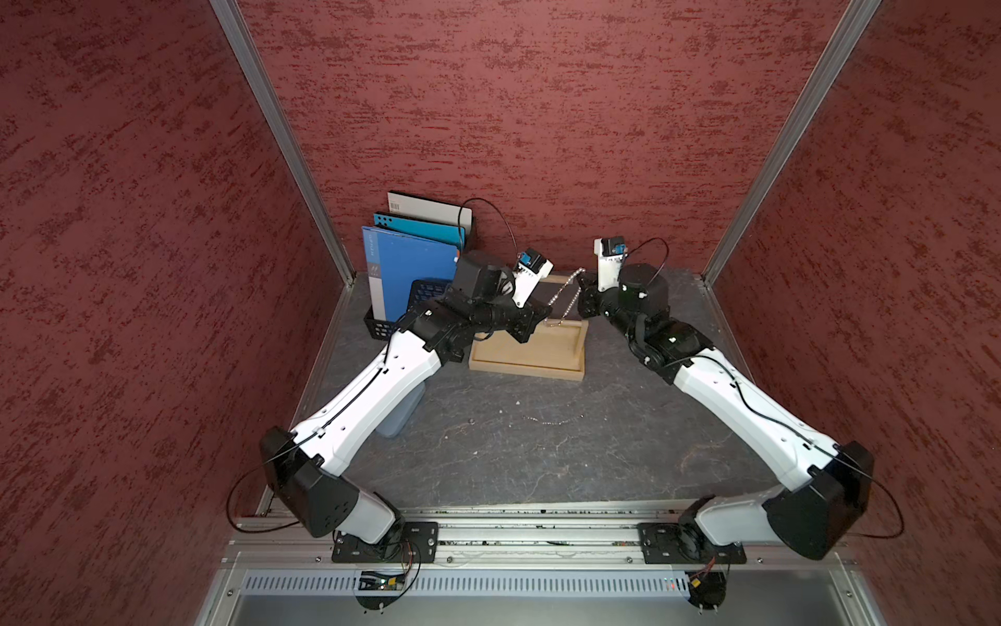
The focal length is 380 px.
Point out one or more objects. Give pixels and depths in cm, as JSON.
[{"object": "aluminium front rail", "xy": [564, 564], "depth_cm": 74.7}, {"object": "teal folder", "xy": [437, 232], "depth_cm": 94.8}]
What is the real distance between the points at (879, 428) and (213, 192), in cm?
130.8
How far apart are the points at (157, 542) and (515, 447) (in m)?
0.639
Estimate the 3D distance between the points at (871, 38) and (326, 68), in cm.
107.7
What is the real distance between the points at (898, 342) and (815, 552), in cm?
45.9
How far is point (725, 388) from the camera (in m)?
0.484
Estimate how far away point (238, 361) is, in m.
0.769
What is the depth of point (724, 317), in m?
1.197
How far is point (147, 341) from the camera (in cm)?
58.2
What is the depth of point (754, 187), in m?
0.997
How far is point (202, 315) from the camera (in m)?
0.681
